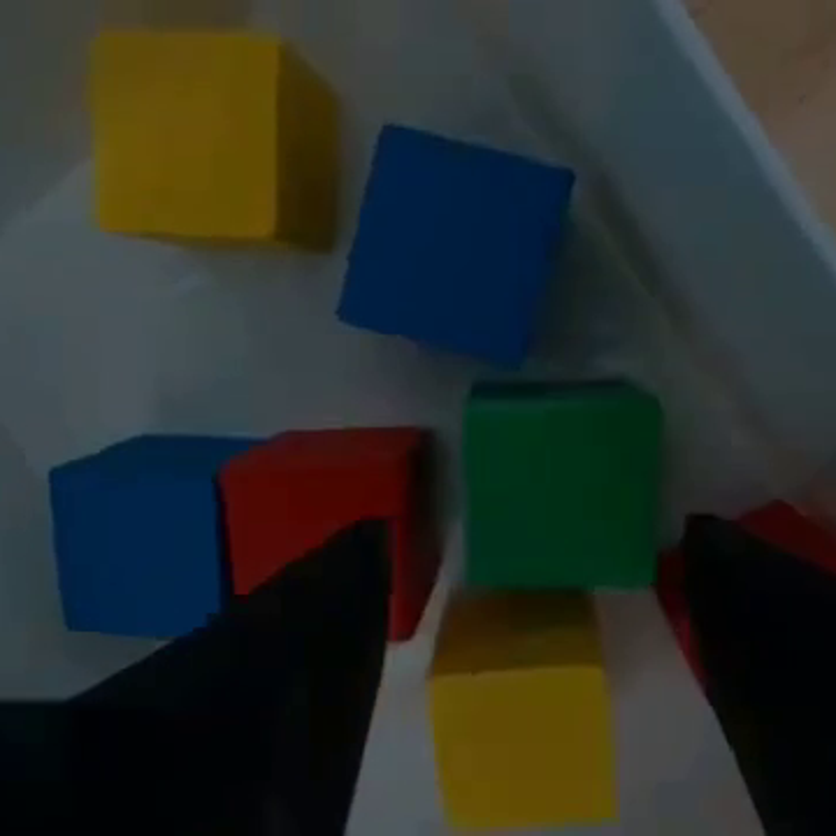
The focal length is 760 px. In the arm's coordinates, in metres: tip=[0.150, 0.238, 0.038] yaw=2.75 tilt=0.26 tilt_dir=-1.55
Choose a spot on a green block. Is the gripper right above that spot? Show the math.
Green block: pixel (560, 444)
Spot straight below the gripper: (547, 535)
Offset right in the picture: about 0.002 m
Offset up in the picture: about 0.015 m
Picture right, in the arm's axes = (cos(yaw), sin(yaw)) = (cos(2.75), sin(2.75)) = (-0.924, 0.382)
Picture up, in the arm's axes = (-sin(yaw), cos(yaw)) = (-0.382, -0.924)
Move = offset right * picture right + offset up * picture up = 0.002 * (-0.924, 0.382) + 0.015 * (-0.382, -0.924) = (-0.008, -0.013) m
Target = tip + move = (0.150, 0.238) + (-0.008, -0.013) = (0.142, 0.225) m
Distance to move = sqrt((-0.008)^2 + (-0.013)^2) = 0.015 m
Lined up (within 0.02 m)? 0.015 < 0.02, so yes
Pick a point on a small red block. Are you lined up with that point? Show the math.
Small red block: pixel (319, 479)
Spot straight below the gripper: (547, 535)
Offset right in the picture: about -0.037 m
Offset up in the picture: about 0.009 m
Picture right, in the arm's axes = (cos(yaw), sin(yaw)) = (cos(2.75), sin(2.75)) = (-0.924, 0.382)
Picture up, in the arm's axes = (-sin(yaw), cos(yaw)) = (-0.382, -0.924)
Move = offset right * picture right + offset up * picture up = -0.037 * (-0.924, 0.382) + 0.009 * (-0.382, -0.924) = (0.031, -0.022) m
Target = tip + move = (0.150, 0.238) + (0.031, -0.022) = (0.181, 0.216) m
Distance to move = sqrt(0.031^2 + (-0.022)^2) = 0.038 m
Lined up (within 0.02 m)? 0.038 >= 0.02, so no
